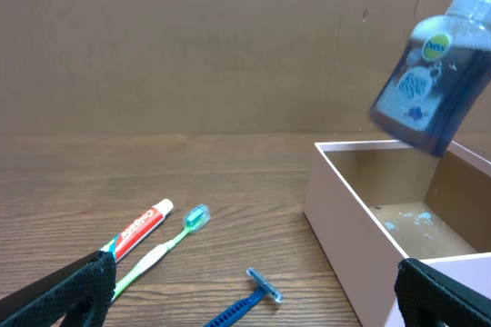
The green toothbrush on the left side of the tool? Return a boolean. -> True
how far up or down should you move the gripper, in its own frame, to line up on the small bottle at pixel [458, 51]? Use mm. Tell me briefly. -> I'd say 52 mm up.
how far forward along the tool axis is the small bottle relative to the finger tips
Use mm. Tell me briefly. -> The small bottle is 166 mm ahead.
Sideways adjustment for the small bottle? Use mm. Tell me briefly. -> Close to 154 mm to the right.
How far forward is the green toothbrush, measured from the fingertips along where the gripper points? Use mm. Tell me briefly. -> That'd be 216 mm.
